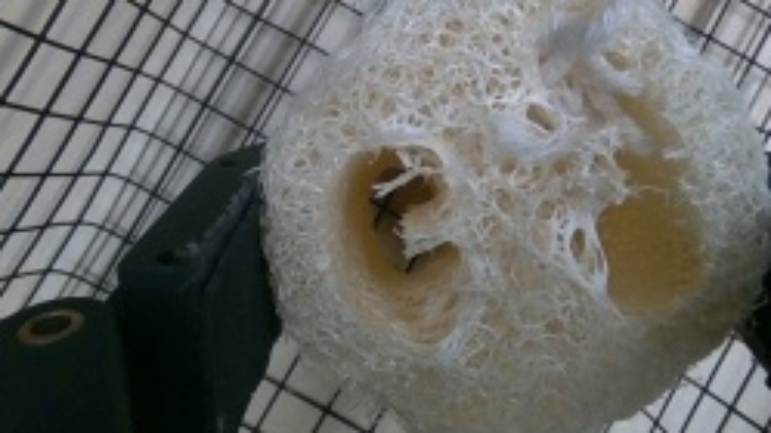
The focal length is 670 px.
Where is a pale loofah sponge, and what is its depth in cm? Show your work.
Location: (515, 171)
Edges: (323, 361), (695, 54)
Size in the image = sqrt((695 - 323)^2 + (361 - 54)^2) = 482 px
Physical size: about 5.5 cm
Depth = focal length * physical size / size in the image = 670 * 5.5 / 482 = 7.6 cm
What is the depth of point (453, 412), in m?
0.077
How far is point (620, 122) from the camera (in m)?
0.073
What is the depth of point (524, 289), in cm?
7.4
